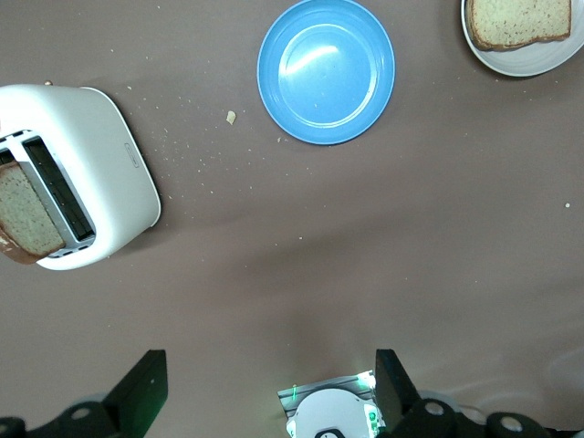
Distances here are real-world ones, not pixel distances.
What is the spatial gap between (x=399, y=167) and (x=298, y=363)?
418 millimetres

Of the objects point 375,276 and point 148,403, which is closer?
point 148,403

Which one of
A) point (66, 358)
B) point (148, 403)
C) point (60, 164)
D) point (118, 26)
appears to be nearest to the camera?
point (148, 403)

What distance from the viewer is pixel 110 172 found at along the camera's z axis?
45.4 cm

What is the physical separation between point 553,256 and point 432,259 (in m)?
0.217

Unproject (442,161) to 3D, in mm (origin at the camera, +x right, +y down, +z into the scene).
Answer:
(239, -99, 573)

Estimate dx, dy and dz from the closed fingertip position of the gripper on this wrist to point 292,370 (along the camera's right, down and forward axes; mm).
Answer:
(5, 231, 533)

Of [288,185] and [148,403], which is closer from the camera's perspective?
[148,403]

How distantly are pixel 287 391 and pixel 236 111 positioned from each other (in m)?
0.546

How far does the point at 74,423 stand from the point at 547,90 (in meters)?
0.684

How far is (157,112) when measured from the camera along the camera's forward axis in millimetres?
545

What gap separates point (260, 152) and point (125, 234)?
0.234 m

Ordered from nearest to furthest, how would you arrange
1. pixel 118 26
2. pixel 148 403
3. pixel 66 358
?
pixel 148 403
pixel 118 26
pixel 66 358

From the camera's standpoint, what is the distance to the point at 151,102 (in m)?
0.541

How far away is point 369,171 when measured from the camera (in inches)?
22.69

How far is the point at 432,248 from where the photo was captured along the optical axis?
0.618 meters

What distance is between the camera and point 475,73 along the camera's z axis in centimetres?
53.3

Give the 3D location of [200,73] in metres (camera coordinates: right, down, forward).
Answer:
(-0.143, -0.225, 0.529)

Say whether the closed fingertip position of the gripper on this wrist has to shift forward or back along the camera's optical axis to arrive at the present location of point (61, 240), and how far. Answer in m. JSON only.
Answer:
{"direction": "forward", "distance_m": 0.271}

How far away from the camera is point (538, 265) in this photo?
2.062 feet

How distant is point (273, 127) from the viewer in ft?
1.817

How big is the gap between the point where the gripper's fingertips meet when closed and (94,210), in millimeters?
356

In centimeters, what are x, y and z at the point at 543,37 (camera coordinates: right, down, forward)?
(35.4, -26.4, 50.0)

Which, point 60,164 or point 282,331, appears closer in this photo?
point 60,164

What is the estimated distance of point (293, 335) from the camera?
0.672 m

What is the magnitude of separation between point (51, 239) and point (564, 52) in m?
0.740

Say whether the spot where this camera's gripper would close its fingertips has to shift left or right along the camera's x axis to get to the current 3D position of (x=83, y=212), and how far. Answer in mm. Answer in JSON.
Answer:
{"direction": "left", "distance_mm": 246}
